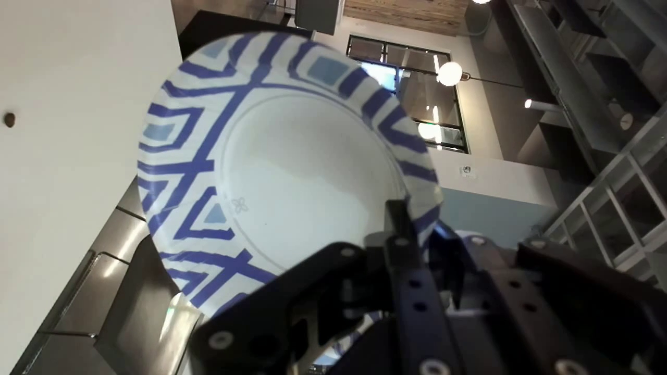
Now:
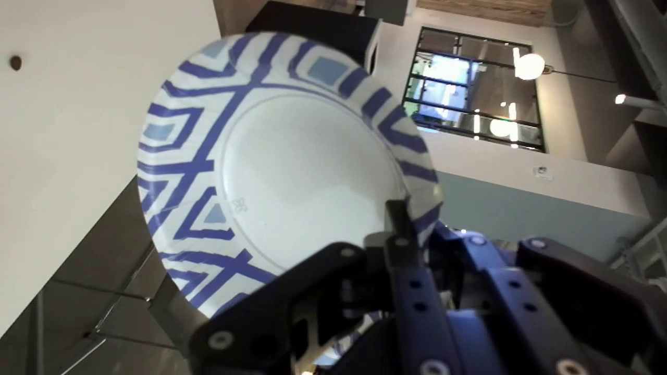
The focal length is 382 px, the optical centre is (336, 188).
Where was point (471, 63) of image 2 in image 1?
[397, 70]
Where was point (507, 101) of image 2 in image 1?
[430, 105]
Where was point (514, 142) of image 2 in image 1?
[438, 144]
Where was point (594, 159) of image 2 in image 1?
[508, 157]
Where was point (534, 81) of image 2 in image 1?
[455, 87]
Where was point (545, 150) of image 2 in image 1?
[467, 150]
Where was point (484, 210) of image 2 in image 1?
hidden
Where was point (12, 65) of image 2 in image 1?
[7, 123]
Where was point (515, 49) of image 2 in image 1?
[435, 56]
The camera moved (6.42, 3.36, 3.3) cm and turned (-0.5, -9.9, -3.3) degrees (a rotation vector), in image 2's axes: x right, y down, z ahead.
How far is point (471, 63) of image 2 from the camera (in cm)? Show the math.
Same point in image 1: (397, 70)
Lens distortion: small
With the camera's turn undone = (397, 70) rotated by (0.5, 9.9, 3.3) degrees = (475, 67)
Shift in x = 475 − 471 = 4 px, too small to triangulate
Estimated depth ≈ 517.3 cm
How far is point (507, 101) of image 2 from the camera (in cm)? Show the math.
Same point in image 1: (430, 105)
Lens distortion: small
With the camera's turn undone = (430, 105) rotated by (0.5, 9.9, 3.3) degrees = (509, 104)
Shift in y = 104 − 101 = 3 px, too small to triangulate
Estimated depth ≈ 471.4 cm
